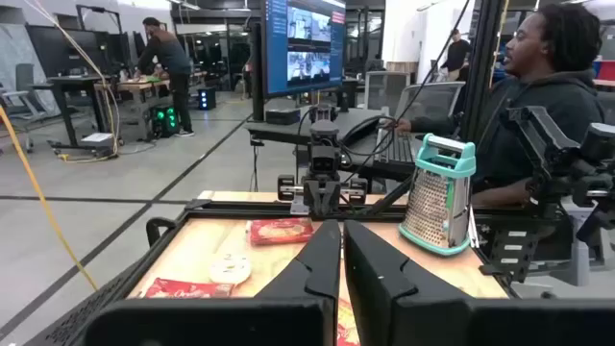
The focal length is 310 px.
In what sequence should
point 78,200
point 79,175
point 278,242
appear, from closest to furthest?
point 278,242
point 78,200
point 79,175

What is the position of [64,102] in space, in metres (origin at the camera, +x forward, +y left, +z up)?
(3.603, 2.870, 0.864)

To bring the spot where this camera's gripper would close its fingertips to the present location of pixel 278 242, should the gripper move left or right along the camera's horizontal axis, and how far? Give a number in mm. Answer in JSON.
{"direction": "left", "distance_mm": 86}

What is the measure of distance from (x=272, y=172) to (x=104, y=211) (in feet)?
5.096

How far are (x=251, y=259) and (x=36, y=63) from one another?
4838 mm

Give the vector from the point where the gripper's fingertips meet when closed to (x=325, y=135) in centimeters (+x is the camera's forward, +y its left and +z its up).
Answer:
(55.6, -2.2, 10.7)

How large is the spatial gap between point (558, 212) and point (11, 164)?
15.857 ft

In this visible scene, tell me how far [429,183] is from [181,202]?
2.458 metres

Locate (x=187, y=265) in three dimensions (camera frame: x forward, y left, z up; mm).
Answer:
(661, 261, -191)

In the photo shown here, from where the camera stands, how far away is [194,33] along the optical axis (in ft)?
17.504

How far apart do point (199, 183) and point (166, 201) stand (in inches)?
16.36

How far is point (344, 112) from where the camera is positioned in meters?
1.531

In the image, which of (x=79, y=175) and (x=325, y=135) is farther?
(x=79, y=175)

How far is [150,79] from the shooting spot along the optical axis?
4.456m

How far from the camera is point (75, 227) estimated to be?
7.633 feet

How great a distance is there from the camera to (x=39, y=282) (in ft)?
5.879

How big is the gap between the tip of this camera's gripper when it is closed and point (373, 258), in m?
0.034

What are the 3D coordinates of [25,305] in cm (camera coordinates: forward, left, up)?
(163.0, 150.2, -68.1)

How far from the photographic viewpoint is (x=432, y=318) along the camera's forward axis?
0.149ft

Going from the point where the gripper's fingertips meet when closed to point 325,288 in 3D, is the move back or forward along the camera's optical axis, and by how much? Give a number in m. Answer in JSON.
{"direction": "back", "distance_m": 0.047}

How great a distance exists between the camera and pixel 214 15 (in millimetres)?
5308

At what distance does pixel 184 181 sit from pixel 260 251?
105.48 inches

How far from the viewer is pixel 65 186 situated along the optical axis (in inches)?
117.63

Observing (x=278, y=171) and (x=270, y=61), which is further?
(x=278, y=171)

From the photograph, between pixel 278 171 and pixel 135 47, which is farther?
pixel 135 47

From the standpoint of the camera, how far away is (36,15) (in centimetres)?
386.8

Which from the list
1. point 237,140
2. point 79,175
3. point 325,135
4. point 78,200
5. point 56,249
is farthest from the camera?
point 237,140
